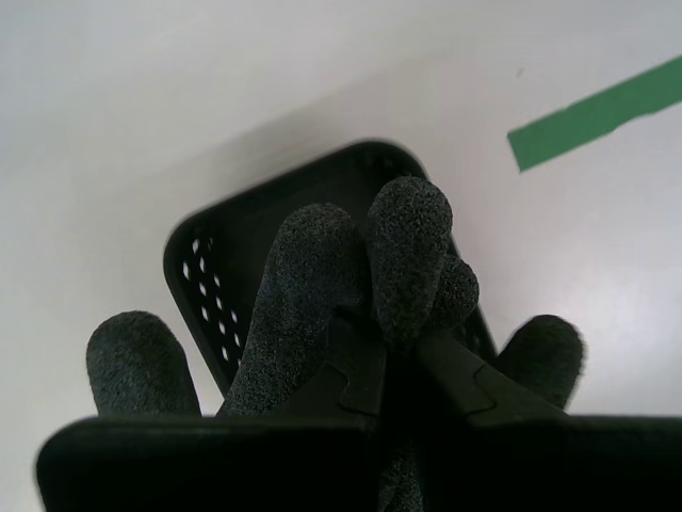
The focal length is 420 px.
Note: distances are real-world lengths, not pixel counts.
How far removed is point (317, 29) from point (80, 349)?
27.3cm

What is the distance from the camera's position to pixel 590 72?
25.1 cm

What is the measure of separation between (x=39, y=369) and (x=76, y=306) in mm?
57

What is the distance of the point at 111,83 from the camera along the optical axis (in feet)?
0.892

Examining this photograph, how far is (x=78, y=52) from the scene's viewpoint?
272 millimetres

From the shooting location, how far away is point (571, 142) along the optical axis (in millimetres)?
262

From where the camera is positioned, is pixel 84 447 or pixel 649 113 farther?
pixel 649 113

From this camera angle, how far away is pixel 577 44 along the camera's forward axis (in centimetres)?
24.9

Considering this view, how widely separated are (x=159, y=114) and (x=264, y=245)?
0.110m

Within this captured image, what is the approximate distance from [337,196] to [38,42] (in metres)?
0.223

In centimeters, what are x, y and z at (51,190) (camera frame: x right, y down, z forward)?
(-20.1, -4.6, 28.5)

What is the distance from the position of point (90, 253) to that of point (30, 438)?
5.93 inches

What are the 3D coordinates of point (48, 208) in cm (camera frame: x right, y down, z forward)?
(-20.5, -3.4, 28.7)

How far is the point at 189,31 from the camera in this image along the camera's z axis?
0.264 meters

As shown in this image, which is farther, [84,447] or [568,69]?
[568,69]

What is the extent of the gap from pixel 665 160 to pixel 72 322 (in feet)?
1.355

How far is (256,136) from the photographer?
0.269 metres

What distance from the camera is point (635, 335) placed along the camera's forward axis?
274mm

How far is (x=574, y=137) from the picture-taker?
261 millimetres

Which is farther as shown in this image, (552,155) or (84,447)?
(552,155)

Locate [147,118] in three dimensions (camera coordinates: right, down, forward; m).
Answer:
(-0.129, -0.091, 0.272)
